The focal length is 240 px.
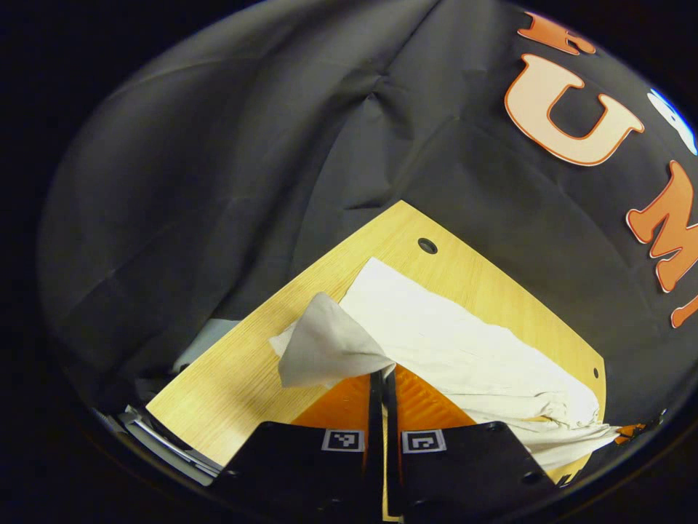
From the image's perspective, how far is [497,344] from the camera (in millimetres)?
354

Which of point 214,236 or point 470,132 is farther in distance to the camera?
point 214,236

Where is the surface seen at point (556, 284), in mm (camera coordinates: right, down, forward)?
(602, 72, 478)

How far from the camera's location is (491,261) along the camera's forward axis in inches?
23.13

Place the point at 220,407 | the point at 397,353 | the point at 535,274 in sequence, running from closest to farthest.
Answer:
the point at 220,407 → the point at 397,353 → the point at 535,274

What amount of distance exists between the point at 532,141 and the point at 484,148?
0.412ft

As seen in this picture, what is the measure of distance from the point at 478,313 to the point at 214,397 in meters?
0.49

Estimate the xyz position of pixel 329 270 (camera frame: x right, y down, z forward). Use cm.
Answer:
(-3.3, 1.5, 37.8)

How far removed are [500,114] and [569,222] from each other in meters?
0.34

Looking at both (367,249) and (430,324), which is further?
(367,249)

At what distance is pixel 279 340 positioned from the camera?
0.27 m

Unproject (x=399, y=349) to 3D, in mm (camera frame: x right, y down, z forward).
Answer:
(68, 140, 300)

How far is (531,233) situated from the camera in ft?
1.52

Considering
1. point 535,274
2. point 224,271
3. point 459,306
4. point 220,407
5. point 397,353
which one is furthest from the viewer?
point 224,271

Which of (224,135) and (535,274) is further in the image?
(535,274)

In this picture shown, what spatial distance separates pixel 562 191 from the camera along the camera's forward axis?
1.118 ft

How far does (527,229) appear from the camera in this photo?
46.7 cm

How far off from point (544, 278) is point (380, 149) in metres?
0.61

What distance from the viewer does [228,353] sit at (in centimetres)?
23.5

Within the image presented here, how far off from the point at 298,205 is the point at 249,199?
136 mm

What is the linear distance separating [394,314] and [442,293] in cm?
14.3

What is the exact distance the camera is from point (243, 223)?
574 millimetres

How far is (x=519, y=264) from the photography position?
1.750 ft
